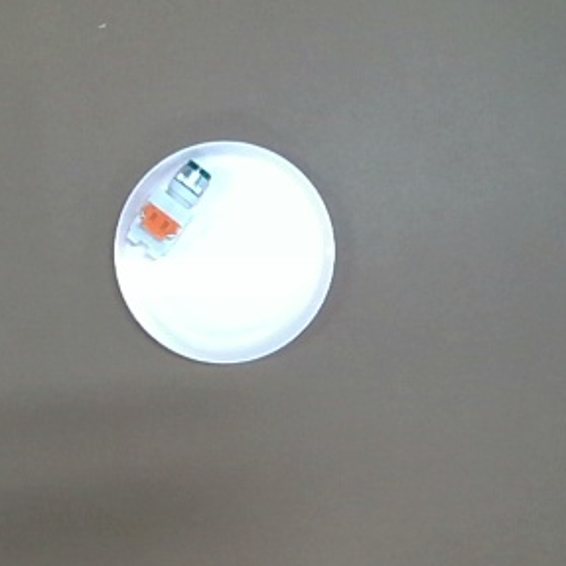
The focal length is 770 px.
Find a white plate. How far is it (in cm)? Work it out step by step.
Location: (243, 277)
Edge pixels: (115, 252), (334, 252)
Size in the image = 334 - 115 = 219 px
Actual size ≈ 18.5 cm
Distance = focal length · actual size / size in the image = 770 · 18.5 / 219 = 65.0 cm
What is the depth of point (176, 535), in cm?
68.9
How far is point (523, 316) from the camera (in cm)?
65.3
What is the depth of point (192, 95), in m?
0.642
